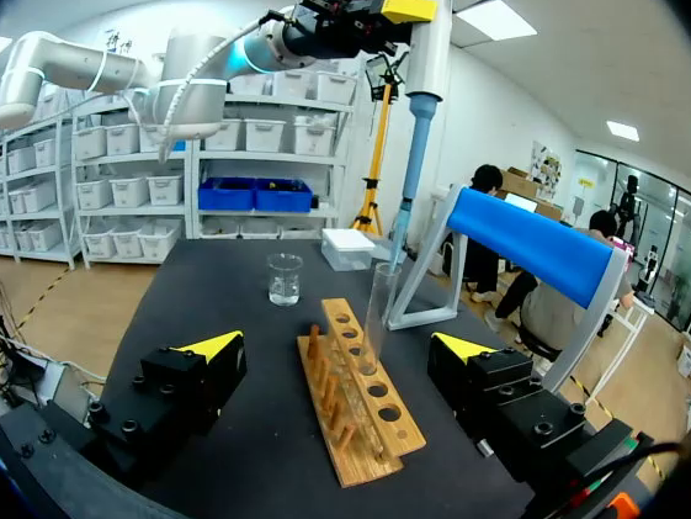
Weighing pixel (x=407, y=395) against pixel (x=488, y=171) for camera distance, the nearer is pixel (x=407, y=395).
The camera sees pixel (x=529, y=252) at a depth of 0.26 meters.
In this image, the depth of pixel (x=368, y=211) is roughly 2.00 meters.
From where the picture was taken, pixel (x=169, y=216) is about 1.85 meters away.
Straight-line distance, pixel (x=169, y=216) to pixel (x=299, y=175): 1.26 meters.
